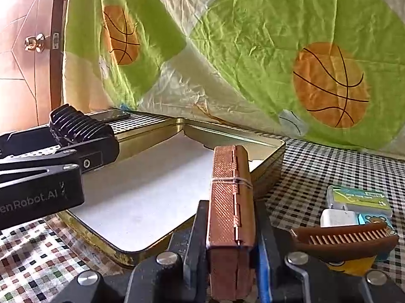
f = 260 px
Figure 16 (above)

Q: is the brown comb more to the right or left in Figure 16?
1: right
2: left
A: 1
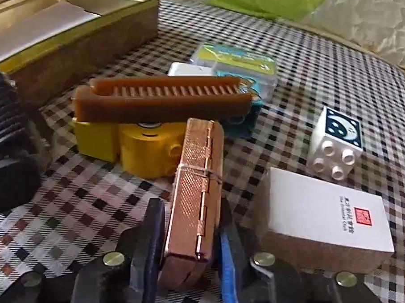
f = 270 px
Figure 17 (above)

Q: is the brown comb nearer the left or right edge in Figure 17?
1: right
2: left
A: 2
